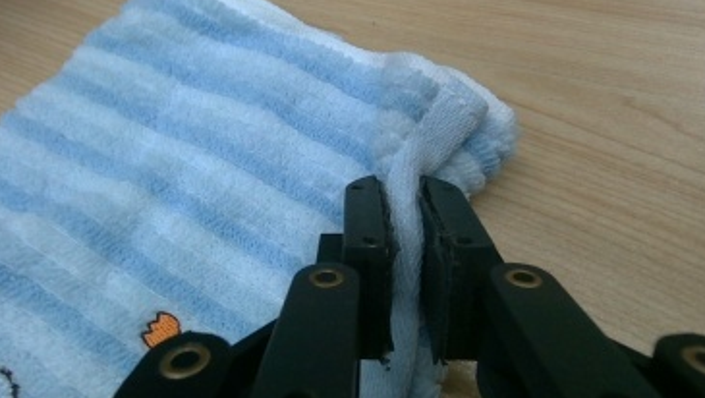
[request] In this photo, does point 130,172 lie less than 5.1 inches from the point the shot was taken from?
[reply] Yes
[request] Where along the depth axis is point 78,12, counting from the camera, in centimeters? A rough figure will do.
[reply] It's 18 centimeters away.
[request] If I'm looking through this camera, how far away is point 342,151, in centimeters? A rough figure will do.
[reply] Somewhere near 10 centimeters.
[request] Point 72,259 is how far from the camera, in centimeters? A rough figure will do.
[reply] 9 centimeters or so.
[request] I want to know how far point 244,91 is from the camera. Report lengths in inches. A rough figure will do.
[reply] I'd say 4 inches.
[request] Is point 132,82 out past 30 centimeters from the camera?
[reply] No
